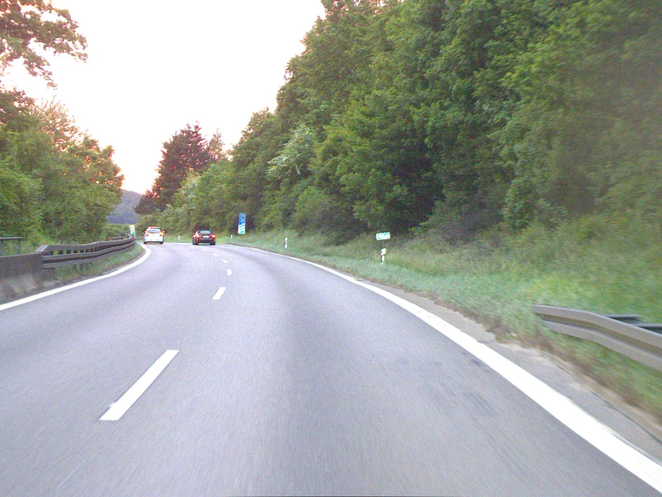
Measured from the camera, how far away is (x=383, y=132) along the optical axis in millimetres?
69454

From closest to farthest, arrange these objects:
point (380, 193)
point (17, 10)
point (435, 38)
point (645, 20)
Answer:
1. point (645, 20)
2. point (17, 10)
3. point (435, 38)
4. point (380, 193)

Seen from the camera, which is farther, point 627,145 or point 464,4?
point 464,4

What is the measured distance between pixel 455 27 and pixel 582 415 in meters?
47.9

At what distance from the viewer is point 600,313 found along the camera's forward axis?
16664 millimetres

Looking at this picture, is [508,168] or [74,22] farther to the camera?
[508,168]

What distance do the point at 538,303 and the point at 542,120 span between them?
2268cm

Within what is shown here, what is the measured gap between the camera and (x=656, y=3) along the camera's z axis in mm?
28516

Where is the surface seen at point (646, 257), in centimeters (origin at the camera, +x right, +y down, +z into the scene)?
(598, 17, 2688)

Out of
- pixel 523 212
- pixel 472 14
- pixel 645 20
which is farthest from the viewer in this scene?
pixel 472 14

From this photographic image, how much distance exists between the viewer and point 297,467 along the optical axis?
9.34 m

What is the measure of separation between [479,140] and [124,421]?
45.4 meters

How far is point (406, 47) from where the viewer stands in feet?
222

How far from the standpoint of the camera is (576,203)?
4311 cm

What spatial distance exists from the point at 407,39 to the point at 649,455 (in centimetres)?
5834

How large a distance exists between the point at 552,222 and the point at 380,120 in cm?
2640

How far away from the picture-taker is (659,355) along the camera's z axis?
11.9 m

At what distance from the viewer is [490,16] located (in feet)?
170

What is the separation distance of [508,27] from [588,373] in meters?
40.9

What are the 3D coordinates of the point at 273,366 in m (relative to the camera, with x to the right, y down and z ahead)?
(-0.64, 1.30, 15.67)

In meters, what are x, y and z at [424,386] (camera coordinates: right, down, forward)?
(0.94, 1.37, 14.26)

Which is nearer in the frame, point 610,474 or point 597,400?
point 610,474

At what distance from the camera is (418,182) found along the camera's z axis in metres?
68.5
